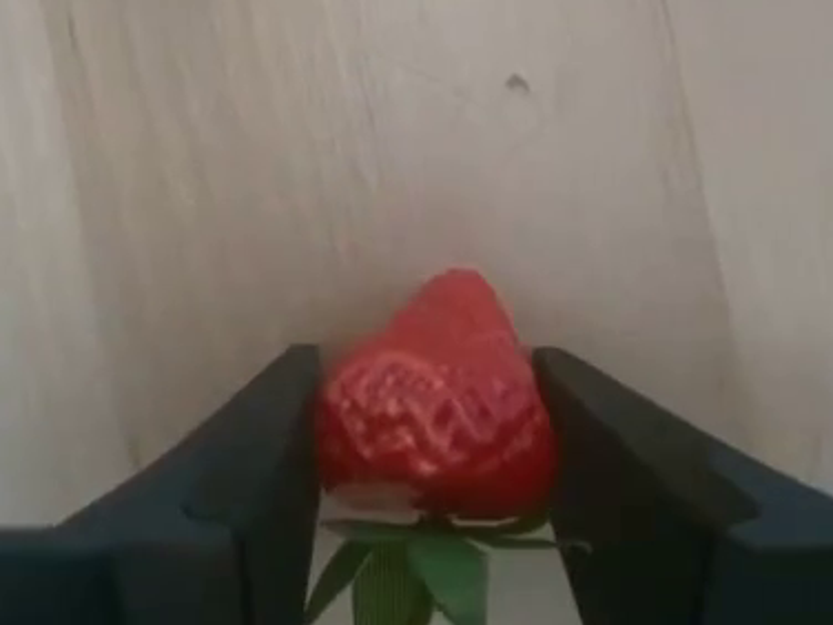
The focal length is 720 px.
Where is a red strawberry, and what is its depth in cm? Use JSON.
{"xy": [433, 419], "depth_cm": 8.3}
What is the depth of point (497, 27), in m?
0.100
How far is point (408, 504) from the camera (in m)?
0.088
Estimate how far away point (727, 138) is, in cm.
10.0
